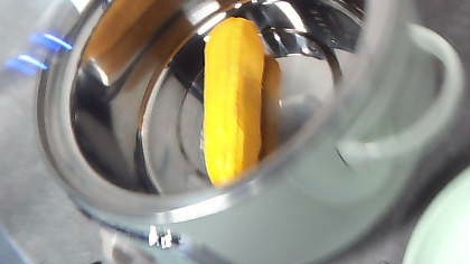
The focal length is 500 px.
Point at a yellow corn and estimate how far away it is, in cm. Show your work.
Position in the image: (234, 100)
Edges: (204, 101), (262, 102)
Apparent span = √((262 - 204)² + (102 - 101)²) = 58 px
Real span ≈ 4.0 cm
Depth = focal length · real span / apparent span = 500 · 4.0 / 58 = 34.5 cm
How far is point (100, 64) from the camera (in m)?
0.36
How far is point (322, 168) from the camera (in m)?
0.24
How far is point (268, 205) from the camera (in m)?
0.25
